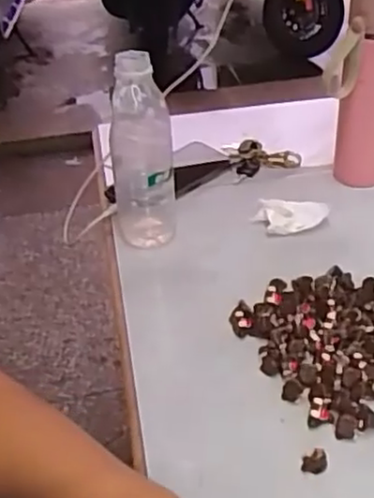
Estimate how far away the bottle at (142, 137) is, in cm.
72.2
